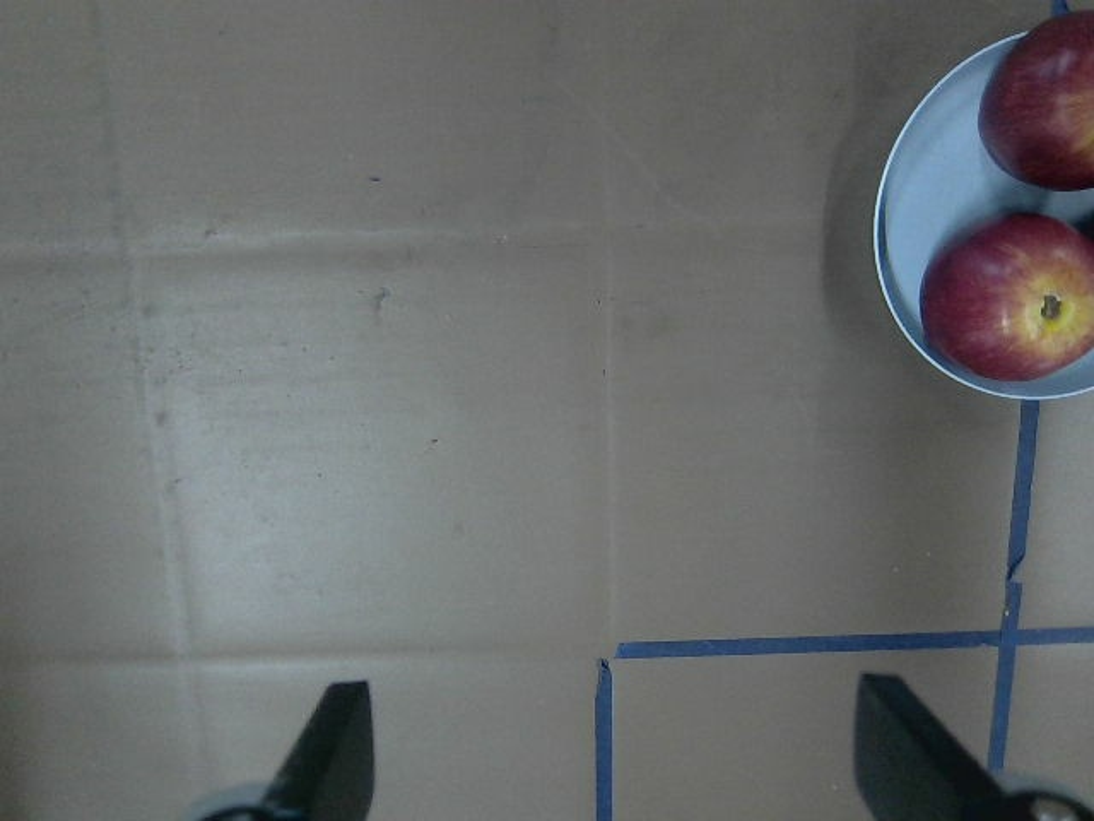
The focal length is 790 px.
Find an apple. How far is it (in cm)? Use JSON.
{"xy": [1009, 289], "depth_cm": 35.5}
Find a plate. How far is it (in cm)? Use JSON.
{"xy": [944, 187], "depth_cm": 40.4}
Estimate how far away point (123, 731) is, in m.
0.468
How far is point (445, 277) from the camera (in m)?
0.419
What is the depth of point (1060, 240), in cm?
35.5
